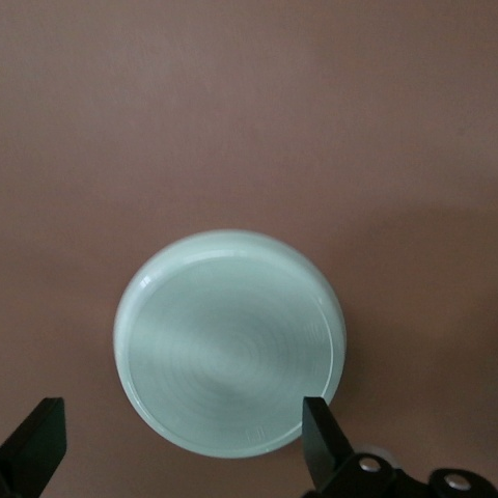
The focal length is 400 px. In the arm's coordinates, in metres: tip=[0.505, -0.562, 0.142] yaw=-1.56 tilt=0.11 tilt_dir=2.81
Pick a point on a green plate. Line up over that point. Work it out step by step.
Green plate: pixel (229, 332)
Going straight down, the gripper lands at: (202, 296)
Offset right in the picture ≈ 0.021 m
Offset up in the picture ≈ -0.018 m
Picture right, in the arm's axes = (cos(yaw), sin(yaw)) = (cos(-1.56), sin(-1.56)) = (0.011, -1.000)
Picture up, in the arm's axes = (-sin(yaw), cos(yaw)) = (1.000, 0.011)
Move = offset right × picture right + offset up × picture up = 0.021 × (0.011, -1.000) + (-0.018) × (1.000, 0.011) = (-0.018, -0.021) m
Goal = tip + move = (0.505, -0.562) + (-0.018, -0.021) = (0.487, -0.583) m
Distance to move = √((-0.018)² + (-0.021)²) = 0.028 m
Lined up before the move (within 0.02 m)? 0.028 ≥ 0.02, so no
